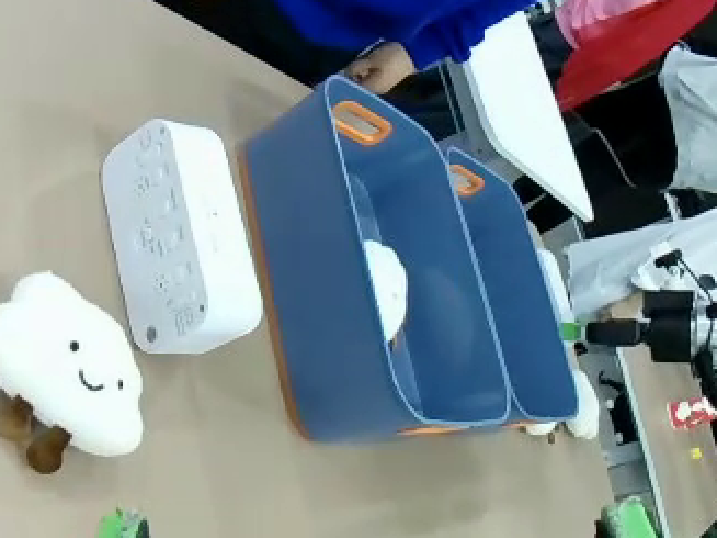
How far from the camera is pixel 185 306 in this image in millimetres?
441

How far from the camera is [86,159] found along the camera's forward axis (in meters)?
0.487

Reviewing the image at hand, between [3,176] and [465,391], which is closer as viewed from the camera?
[3,176]

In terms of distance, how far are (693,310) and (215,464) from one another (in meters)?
0.646

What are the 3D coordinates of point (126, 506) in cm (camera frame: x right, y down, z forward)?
(-13.0, 13.0, 41.5)

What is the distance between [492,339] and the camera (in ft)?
2.260

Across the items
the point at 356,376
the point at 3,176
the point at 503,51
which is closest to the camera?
the point at 3,176

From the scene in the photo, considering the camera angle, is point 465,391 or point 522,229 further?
point 522,229

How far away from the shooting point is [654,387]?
2.198 metres

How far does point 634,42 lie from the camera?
7.988 feet

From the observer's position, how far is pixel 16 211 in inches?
16.74

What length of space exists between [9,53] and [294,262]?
0.250m

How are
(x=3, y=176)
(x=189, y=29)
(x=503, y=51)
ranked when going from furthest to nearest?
(x=503, y=51) → (x=189, y=29) → (x=3, y=176)

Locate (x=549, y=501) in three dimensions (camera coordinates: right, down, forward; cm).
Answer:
(23.3, 28.3, 92.4)

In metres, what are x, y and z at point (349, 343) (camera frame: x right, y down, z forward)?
(-0.006, 0.051, 0.540)

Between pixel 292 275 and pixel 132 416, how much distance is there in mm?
210

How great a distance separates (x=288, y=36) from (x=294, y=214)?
0.386m

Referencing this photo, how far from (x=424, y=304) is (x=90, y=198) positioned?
13.75 inches

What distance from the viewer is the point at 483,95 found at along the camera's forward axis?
4.634ft

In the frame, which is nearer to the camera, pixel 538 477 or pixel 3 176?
pixel 3 176

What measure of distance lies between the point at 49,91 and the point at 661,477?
189.2cm

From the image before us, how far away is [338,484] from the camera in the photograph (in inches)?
23.12

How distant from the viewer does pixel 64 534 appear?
0.374m
